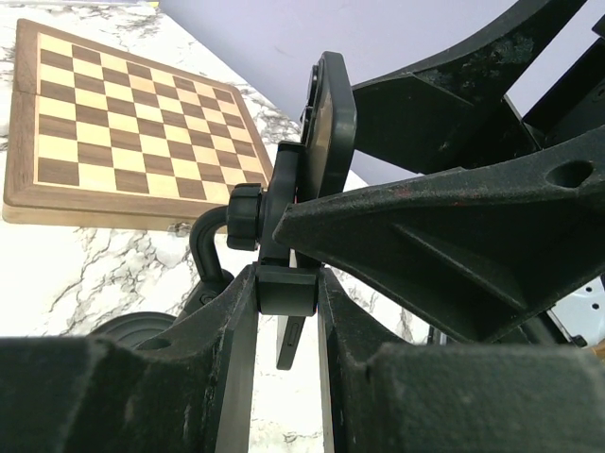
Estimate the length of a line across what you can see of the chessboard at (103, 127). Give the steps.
Real size ~ 28.9 cm
Endpoints: (10, 120), (260, 140)
Apparent size = sqrt((260 - 10)**2 + (140 - 120)**2) = 251 px
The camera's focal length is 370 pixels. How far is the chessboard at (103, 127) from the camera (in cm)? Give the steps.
Distance from the camera = focal length * real size / apparent size = 370 * 28.9 / 251 = 42.6 cm
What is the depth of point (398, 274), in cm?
12.4
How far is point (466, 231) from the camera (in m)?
0.108
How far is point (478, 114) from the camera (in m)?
0.167
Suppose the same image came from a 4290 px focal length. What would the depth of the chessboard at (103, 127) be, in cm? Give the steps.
Distance from the camera = focal length * real size / apparent size = 4290 * 28.9 / 251 = 493.9 cm
